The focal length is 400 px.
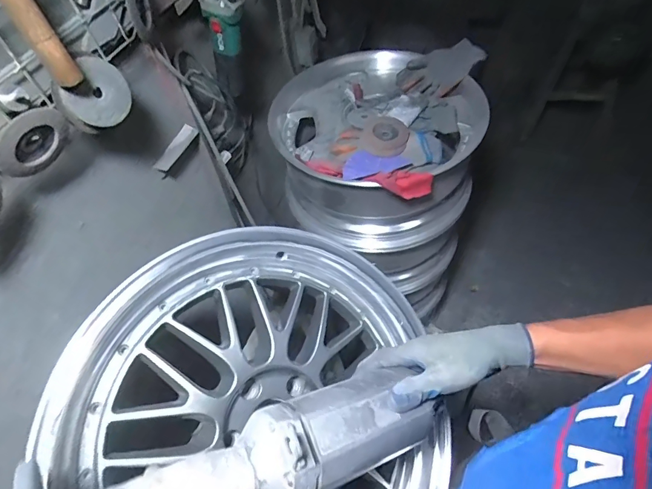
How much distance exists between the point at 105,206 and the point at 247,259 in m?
0.294

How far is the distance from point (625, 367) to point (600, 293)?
1529 mm

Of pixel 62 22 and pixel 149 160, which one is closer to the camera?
pixel 62 22

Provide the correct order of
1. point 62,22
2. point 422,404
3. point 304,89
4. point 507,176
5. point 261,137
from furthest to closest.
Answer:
point 507,176 > point 261,137 > point 304,89 > point 62,22 > point 422,404

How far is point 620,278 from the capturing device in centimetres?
168.3

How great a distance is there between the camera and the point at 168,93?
753mm

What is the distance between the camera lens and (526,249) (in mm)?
1715

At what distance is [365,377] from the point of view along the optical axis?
45.3cm

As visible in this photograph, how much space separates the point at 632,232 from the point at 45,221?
2069 mm

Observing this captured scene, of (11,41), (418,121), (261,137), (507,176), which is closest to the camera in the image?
(11,41)

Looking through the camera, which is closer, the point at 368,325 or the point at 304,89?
the point at 368,325

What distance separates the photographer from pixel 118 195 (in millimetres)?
708

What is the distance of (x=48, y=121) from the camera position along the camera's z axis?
0.499 metres

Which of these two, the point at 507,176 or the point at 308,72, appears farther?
the point at 507,176

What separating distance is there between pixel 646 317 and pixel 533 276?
1.410m

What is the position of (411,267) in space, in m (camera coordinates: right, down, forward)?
(0.233, 0.063, 1.077)

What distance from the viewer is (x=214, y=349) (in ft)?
1.693

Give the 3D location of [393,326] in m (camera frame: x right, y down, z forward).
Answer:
(0.108, 0.131, 0.640)

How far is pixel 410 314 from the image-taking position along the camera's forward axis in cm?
63.4

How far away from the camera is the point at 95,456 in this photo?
43.7 centimetres

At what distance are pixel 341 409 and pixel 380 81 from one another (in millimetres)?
807

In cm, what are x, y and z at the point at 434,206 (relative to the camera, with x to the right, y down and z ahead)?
(25.2, -8.9, 92.0)

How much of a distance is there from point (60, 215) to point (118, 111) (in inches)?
7.33
